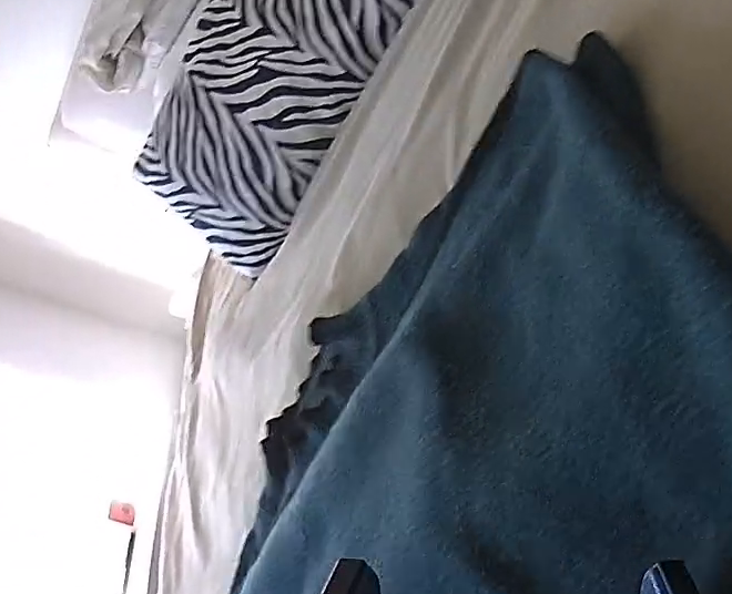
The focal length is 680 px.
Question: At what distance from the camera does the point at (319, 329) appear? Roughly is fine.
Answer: Maybe 18 inches.

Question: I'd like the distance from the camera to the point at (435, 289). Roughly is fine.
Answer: Its depth is about 11 inches.

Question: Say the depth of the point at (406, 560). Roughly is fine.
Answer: The camera is 9 inches from the point at (406, 560).

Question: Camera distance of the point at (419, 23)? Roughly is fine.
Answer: About 23 inches.

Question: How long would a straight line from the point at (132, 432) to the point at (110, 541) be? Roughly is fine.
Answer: Roughly 20 inches in a straight line.

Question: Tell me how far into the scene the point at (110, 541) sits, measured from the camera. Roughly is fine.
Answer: Around 92 inches.

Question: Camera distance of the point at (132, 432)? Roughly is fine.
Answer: About 85 inches from the camera.

